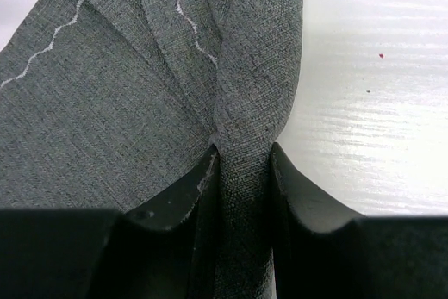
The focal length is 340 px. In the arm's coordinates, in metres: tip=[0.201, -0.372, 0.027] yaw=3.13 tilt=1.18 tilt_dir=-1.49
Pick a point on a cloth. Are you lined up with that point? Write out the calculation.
Cloth: pixel (121, 90)
Going straight down, the gripper lands at: (238, 152)
Error right in the picture ≈ -0.068 m
Error up in the picture ≈ 0.039 m
Picture right, in the arm's axes = (cos(yaw), sin(yaw)) = (cos(3.13), sin(3.13)) = (-1.000, 0.012)
Picture up, in the arm's axes = (-sin(yaw), cos(yaw)) = (-0.012, -1.000)
Move = error right × picture right + error up × picture up = -0.068 × (-1.000, 0.012) + 0.039 × (-0.012, -1.000) = (0.068, -0.040) m
Target = tip + move = (0.201, -0.372) + (0.068, -0.040) = (0.269, -0.412) m
Length of the move = √(0.068² + (-0.040)²) = 0.079 m
Lined up (within 0.02 m)? 0.079 ≥ 0.02, so no
